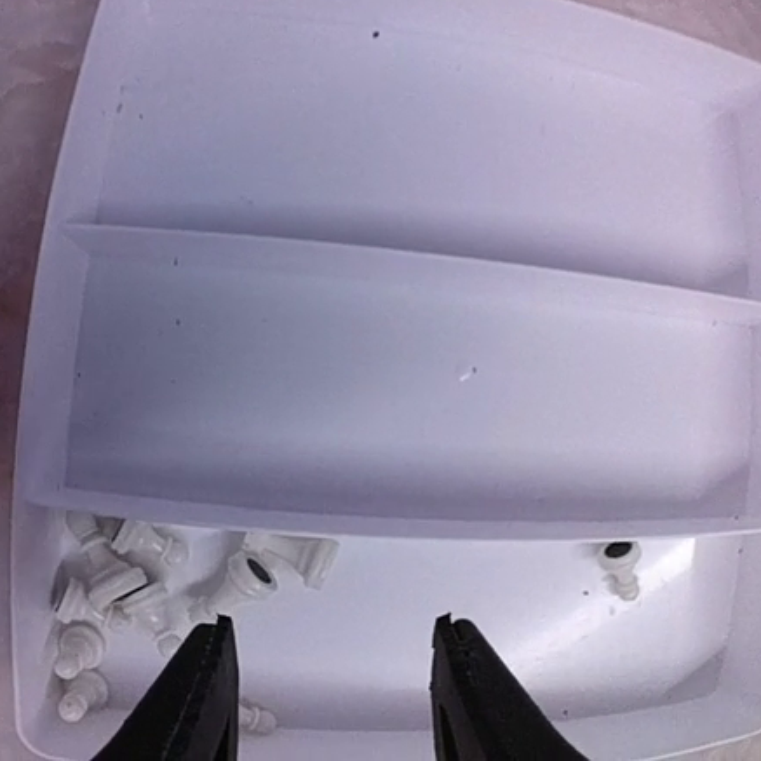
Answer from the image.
| the white tray near (371, 333) horizontal offset from tool tip | 1.4cm right |
| the white pawn near (86, 692) offset left or right of the jaws | 7.9cm left |
| the white pawn near (86, 692) approach depth from the gripper tips | 4.0cm |
